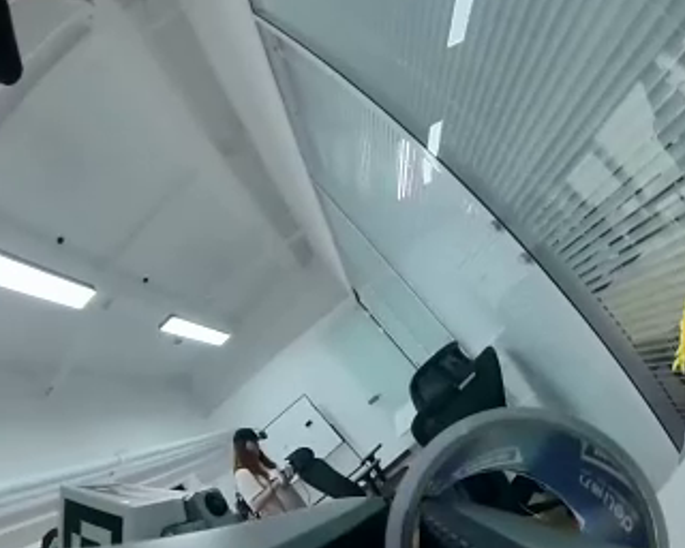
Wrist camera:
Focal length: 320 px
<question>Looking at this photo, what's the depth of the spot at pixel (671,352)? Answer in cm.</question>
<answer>About 42 cm.</answer>
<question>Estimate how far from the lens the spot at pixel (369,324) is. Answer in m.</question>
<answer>About 4.83 m.</answer>
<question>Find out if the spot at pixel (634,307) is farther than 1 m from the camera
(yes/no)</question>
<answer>No.</answer>
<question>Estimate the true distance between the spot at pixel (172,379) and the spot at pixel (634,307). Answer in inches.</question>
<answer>About 224 in.</answer>
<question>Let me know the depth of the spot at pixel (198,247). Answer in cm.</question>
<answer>About 356 cm.</answer>
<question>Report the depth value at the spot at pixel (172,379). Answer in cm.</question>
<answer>About 482 cm.</answer>
